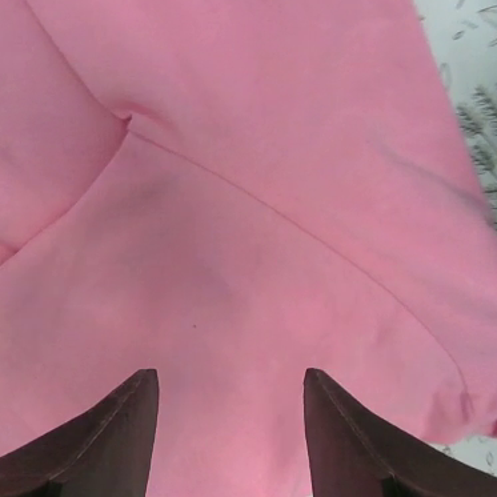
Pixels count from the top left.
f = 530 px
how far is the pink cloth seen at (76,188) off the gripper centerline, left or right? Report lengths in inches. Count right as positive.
-2.1

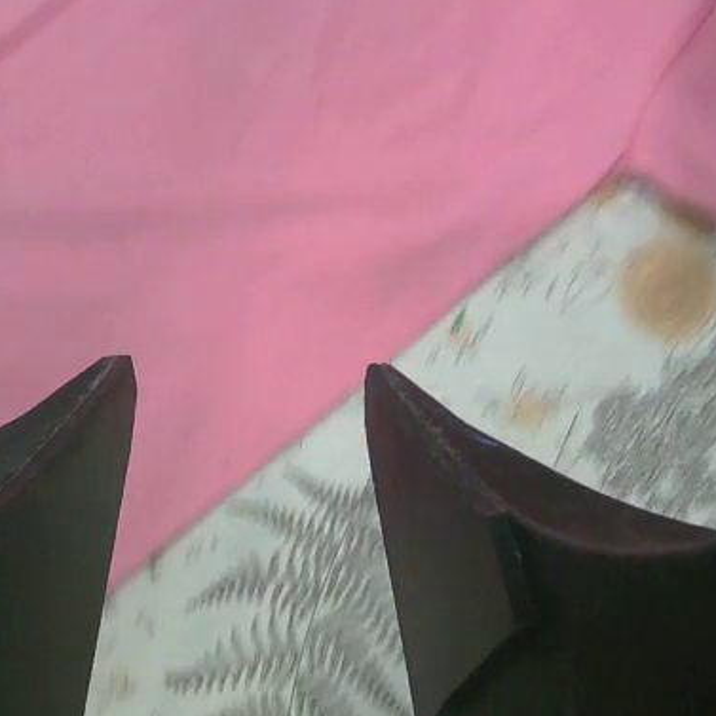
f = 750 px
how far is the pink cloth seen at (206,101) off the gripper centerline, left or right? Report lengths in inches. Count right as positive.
-0.8

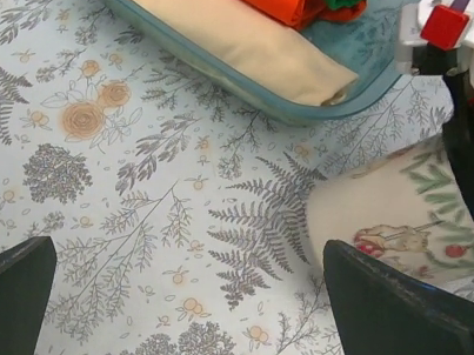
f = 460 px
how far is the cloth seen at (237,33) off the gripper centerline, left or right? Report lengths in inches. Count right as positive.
1.6

